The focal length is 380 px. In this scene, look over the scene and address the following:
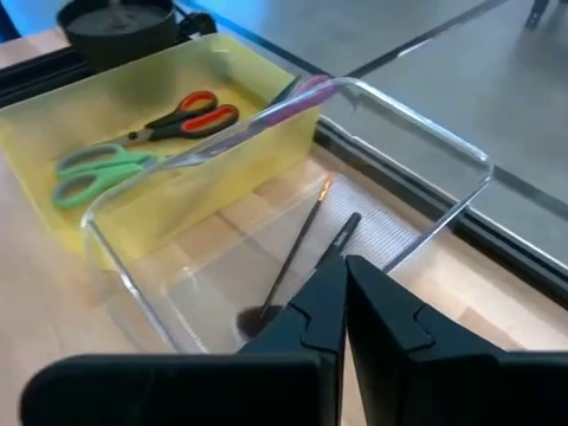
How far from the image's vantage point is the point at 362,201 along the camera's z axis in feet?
1.209

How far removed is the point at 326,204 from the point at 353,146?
0.075m

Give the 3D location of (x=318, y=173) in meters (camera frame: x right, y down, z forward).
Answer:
(0.037, -0.041, 0.396)

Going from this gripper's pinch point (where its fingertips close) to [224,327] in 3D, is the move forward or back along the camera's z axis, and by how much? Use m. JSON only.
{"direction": "forward", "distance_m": 0.189}

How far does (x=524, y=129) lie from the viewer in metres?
1.839

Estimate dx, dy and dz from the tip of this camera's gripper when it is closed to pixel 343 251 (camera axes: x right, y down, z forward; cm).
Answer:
(3.3, 1.6, 22.6)

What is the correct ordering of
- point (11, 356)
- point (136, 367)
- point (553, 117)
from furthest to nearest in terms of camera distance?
point (553, 117), point (11, 356), point (136, 367)

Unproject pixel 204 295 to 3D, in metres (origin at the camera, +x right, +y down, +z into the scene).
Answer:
(-0.063, 0.066, 0.315)

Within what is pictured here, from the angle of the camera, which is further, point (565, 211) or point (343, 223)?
point (565, 211)

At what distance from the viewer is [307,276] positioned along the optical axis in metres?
0.320

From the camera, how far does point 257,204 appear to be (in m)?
0.373

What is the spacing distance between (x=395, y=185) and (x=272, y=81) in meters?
0.173

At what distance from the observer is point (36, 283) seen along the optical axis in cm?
32.9

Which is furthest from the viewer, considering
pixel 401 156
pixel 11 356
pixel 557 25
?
pixel 557 25

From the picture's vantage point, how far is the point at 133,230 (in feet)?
1.015

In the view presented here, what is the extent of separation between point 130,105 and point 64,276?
0.204m

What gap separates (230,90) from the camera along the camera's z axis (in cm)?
48.2

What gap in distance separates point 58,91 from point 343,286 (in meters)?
0.400

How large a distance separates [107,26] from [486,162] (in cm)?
39.8

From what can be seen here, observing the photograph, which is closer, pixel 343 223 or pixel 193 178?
pixel 193 178

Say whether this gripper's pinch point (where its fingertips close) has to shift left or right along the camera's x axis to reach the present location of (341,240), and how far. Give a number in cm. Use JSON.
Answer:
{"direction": "right", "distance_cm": 3.1}

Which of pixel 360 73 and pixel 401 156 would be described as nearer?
pixel 401 156

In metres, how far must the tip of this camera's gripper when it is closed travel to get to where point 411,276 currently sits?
0.230

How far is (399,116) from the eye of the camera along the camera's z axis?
0.304 metres

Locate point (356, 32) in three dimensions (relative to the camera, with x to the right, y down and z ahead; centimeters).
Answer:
(47.2, -116.5, 243.7)

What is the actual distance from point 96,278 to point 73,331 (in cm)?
4.5

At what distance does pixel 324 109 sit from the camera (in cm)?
40.2
